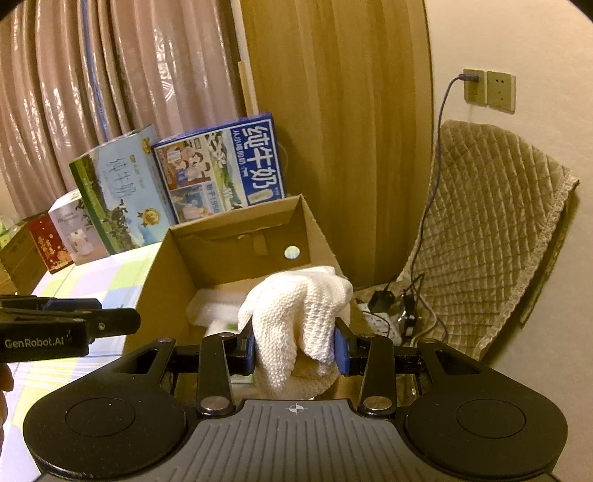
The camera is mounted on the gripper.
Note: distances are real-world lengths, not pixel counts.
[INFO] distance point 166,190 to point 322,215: 43.1 cm
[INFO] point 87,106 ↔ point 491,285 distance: 186.8 cm
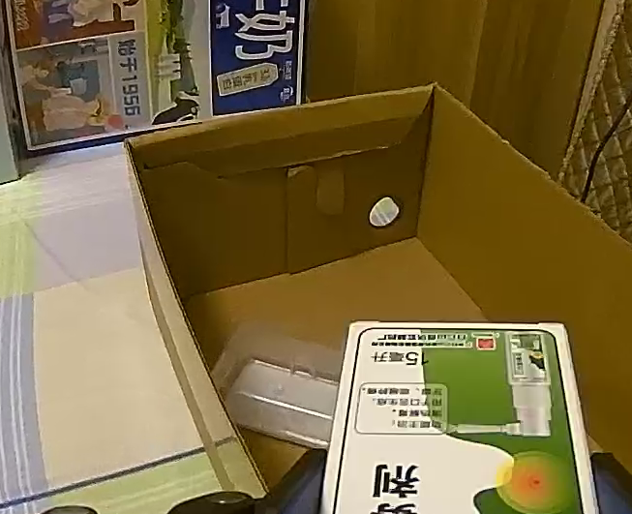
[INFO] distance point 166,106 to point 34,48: 13.8 cm
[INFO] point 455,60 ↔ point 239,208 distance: 50.5 cm
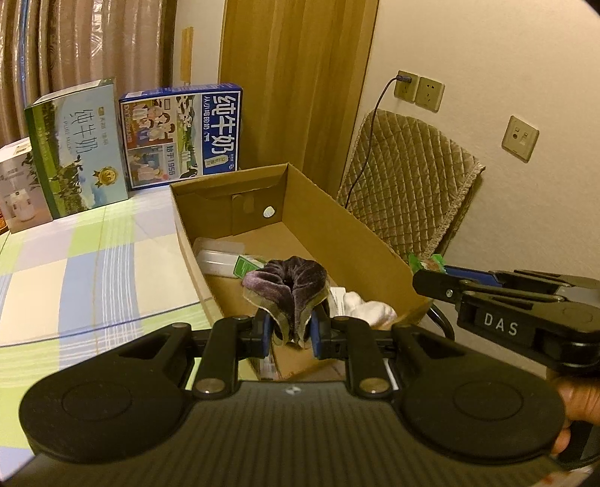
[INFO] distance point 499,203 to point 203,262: 69.1 cm
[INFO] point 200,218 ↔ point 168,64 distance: 115.6 cm
